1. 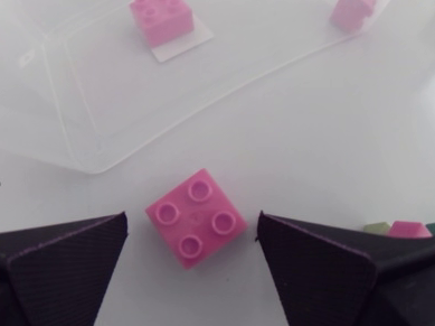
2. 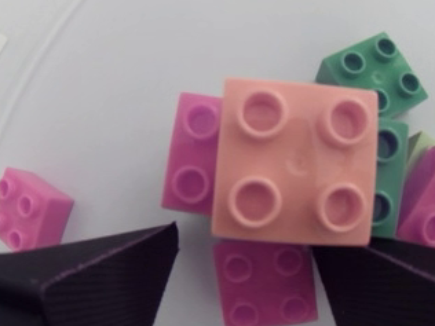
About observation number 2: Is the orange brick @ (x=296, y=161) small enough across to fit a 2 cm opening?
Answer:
no
